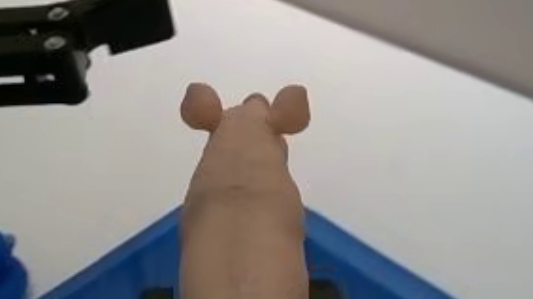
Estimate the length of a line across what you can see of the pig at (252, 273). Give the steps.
Real span: about 2.7 cm
Edges: (179, 273), (307, 273)
Apparent span = 307 - 179 = 128 px
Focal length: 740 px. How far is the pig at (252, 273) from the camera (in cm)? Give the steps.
Depth = focal length * real span / apparent span = 740 * 2.7 / 128 = 15.6 cm
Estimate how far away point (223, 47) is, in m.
0.615
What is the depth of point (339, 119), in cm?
52.3
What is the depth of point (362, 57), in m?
0.583
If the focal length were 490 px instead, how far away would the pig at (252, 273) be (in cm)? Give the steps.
Depth = focal length * real span / apparent span = 490 * 2.7 / 128 = 10.3 cm
